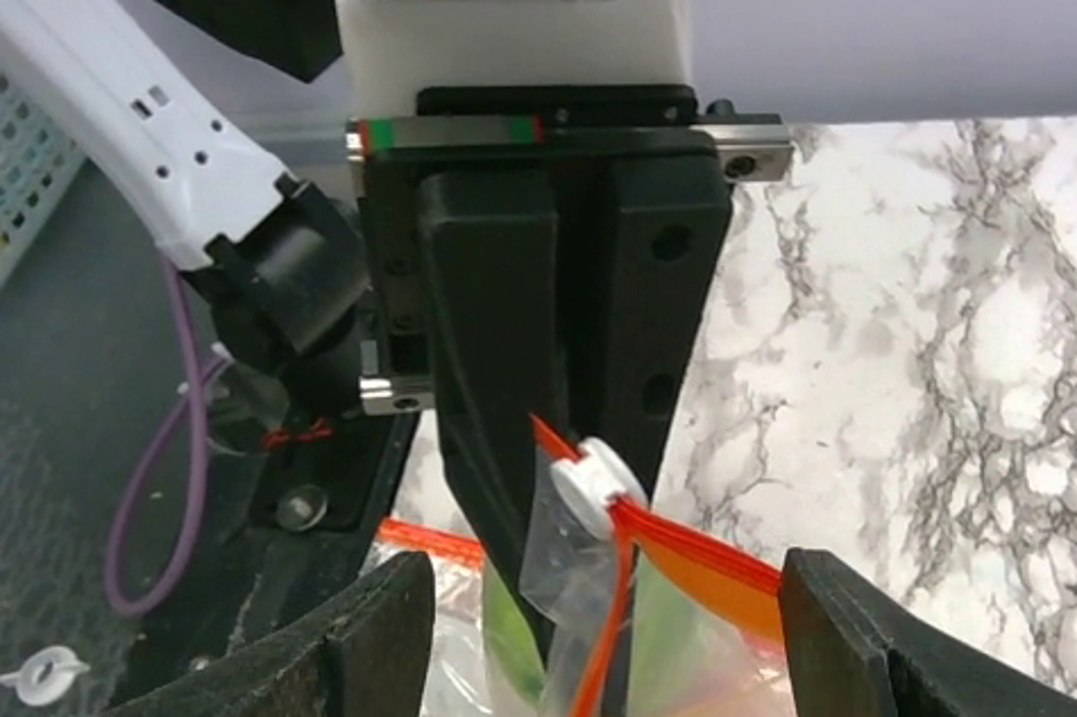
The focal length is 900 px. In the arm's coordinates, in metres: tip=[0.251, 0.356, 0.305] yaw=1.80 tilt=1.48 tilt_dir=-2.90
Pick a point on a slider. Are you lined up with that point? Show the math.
Slider: at (592, 479)
Going straight down, the gripper lands at: (612, 581)
Offset right in the image ≈ -0.003 m
Offset up in the image ≈ 0.014 m
Image right, in the arm's axes = (cos(yaw), sin(yaw)) = (cos(1.80), sin(1.80)) = (-0.227, 0.974)
Image up, in the arm's axes = (-sin(yaw), cos(yaw)) = (-0.974, -0.227)
Move = offset right × image right + offset up × image up = -0.003 × (-0.227, 0.974) + 0.014 × (-0.974, -0.227) = (-0.013, -0.006) m
New position = tip + move = (0.251, 0.356) + (-0.013, -0.006) = (0.238, 0.350) m
Length of the move = √((-0.013)² + (-0.006)²) = 0.014 m
Lined up (within 0.02 m)? 0.014 < 0.02, so yes
